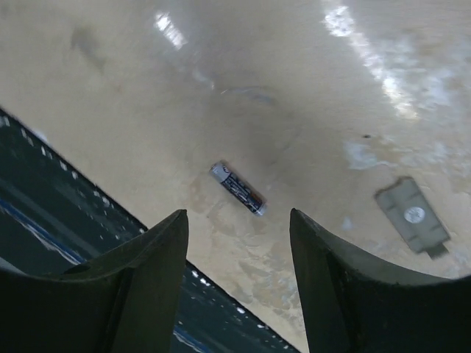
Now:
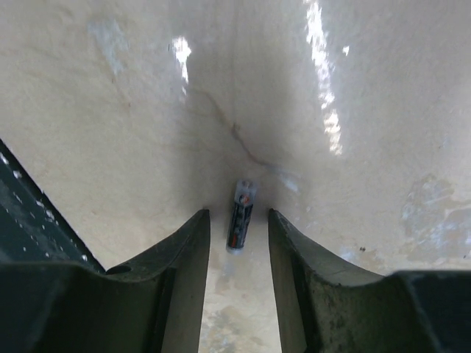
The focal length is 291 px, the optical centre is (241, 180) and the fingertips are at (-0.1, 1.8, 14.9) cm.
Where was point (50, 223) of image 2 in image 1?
[108, 208]
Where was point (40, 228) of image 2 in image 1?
[104, 215]
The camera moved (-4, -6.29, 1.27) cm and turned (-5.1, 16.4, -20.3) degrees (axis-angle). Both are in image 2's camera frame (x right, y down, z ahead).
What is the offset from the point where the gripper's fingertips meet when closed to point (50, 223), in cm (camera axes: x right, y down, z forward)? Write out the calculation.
Match in image 1: (108, 208)
Lens distortion: small
Without the rotation = (108, 208) rotated by (5.1, -16.4, 20.3) degrees = (-7, 111)
Shift in y = 111 − 223 = -112 px
Pixels from centre = 111 − 180 = -69 px
Depth = (focal length × move down − pixels from centre × move ahead) / shift = (291 × (-6.29) − (-69) × 1.27) / (-112) = (-1830.39 − (-87.63)) / (-112) = -1742.76 / (-112) = 15.6 cm
Right of the camera = (x − centre x) × depth / focal length = (50 − 241) × 15.6 / 291 = -10.2 cm
Down from the camera = (y − centre y) × depth / focal length = (223 − 180) × 15.6 / 291 = 2.3 cm
From the fingertips = (right, down, depth) − fingertips = (-10.2, 2.3, 15.6) − (-0.1, 1.8, 14.9) = (-10.1, 0.5, 0.7) cm
Is that point where the fingertips would close? no
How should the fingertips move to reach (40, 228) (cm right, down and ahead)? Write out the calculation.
Match in image 1: (104, 215)
Lens distortion: small
Without the rotation = (104, 215) rotated by (5.1, -16.4, 20.3) degrees = (-16, 117)
Shift in y = 117 − 228 = -111 px
Pixels from centre = 117 − 180 = -63 px
Depth = (focal length × move down − pixels from centre × move ahead) / shift = (291 × (-6.29) − (-63) × 1.27) / (-111) = (-1830.39 − (-80.01)) / (-111) = -1750.38 / (-111) = 15.8 cm
Right of the camera ≈ -11.1 cm
Down from the camera ≈ 2.6 cm
From the fingertips = (right, down, depth) − fingertips = (-11.1, 2.6, 15.8) − (-0.1, 1.8, 14.9) = (-11.0, 0.8, 0.9) cm
Is that point where the fingertips would close? no
